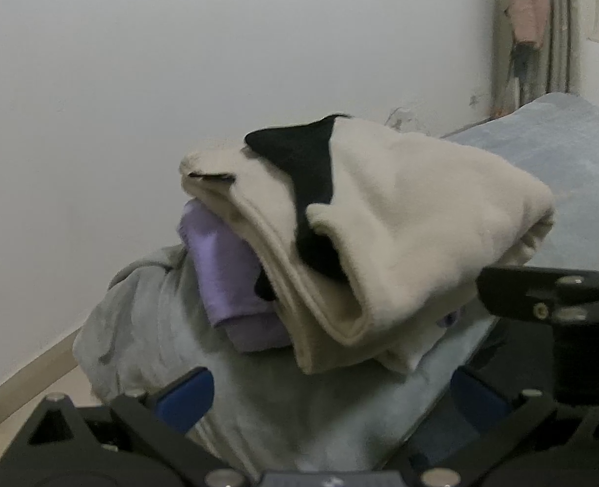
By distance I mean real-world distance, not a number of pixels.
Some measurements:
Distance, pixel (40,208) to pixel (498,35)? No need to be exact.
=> I get 106in.
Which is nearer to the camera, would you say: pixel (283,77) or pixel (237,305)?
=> Pixel (237,305) is closest.
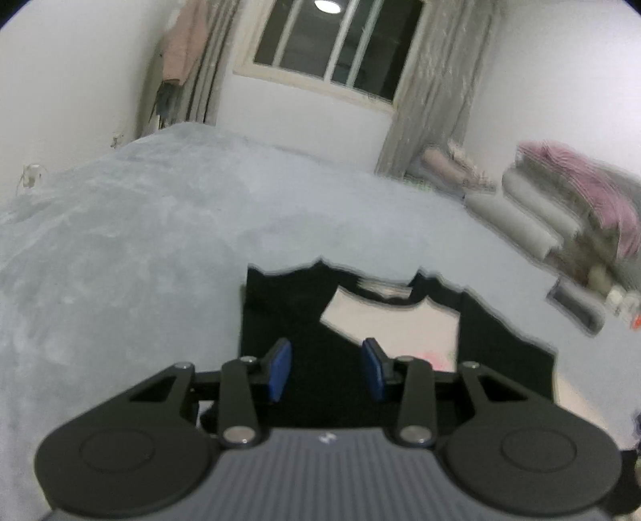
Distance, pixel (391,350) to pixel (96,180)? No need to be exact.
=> I get 19in.
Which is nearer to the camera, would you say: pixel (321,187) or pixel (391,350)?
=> Pixel (391,350) is closest.
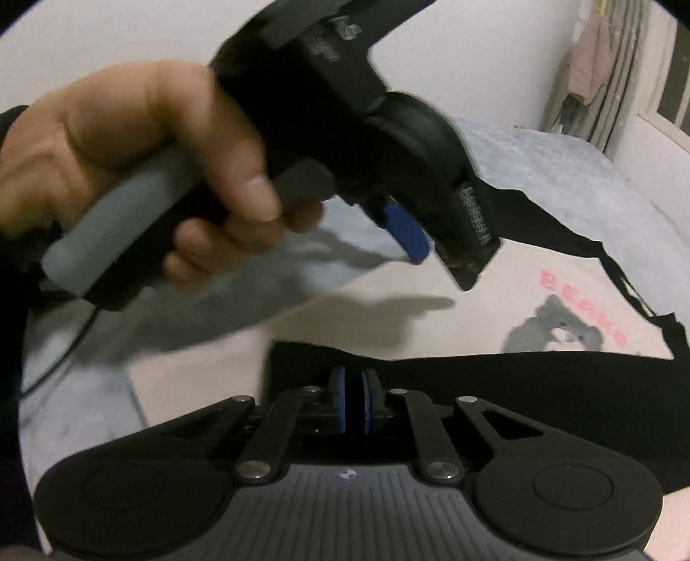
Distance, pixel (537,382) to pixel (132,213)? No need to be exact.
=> I get 8in.
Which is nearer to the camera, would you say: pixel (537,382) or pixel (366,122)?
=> Pixel (366,122) is closest.
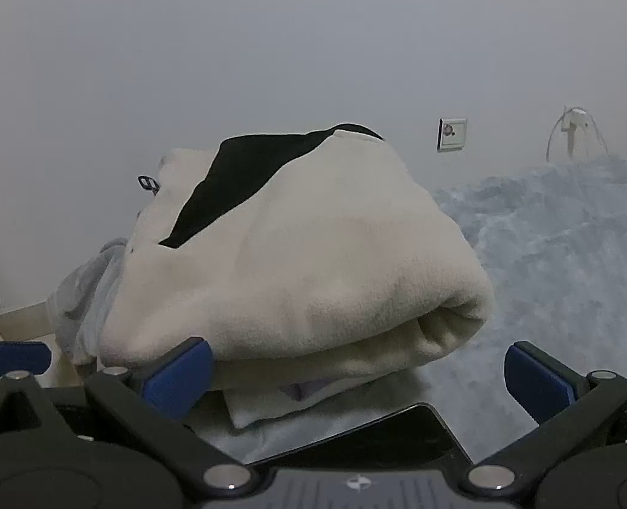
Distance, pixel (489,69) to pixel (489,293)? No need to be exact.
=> I get 45in.
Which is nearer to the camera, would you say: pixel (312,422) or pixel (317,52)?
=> Pixel (312,422) is closest.
